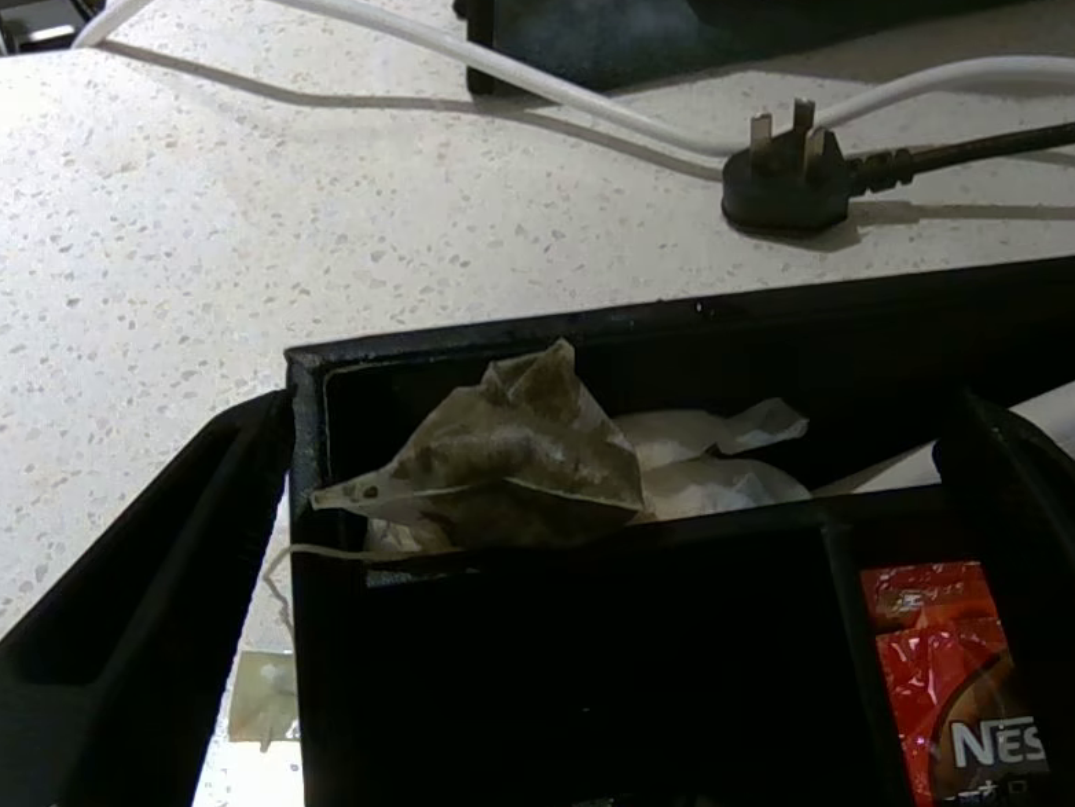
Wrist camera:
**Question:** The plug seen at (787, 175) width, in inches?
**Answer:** 1.5 in

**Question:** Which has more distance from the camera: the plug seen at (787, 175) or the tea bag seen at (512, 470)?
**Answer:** The plug

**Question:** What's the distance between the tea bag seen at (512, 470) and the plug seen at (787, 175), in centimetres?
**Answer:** 18.4 cm

